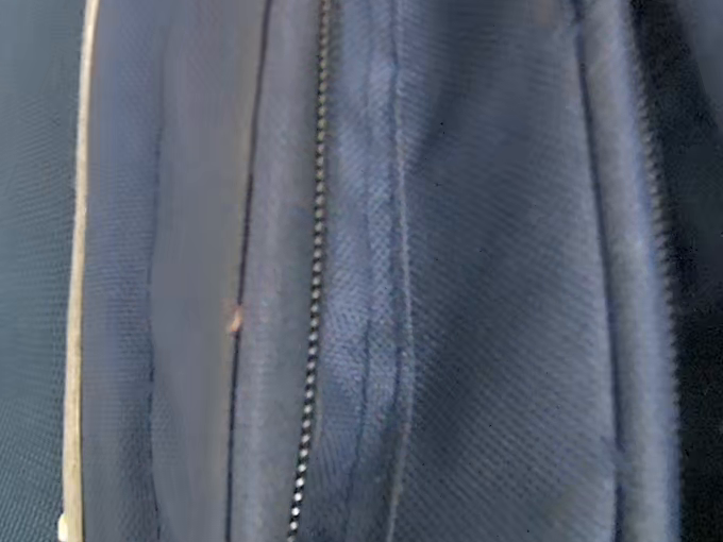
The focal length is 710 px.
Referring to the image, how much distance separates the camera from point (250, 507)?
9.1 cm

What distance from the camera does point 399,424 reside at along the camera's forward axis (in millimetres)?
106

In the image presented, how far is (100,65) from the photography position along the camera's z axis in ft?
0.43

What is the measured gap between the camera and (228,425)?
9.3 cm
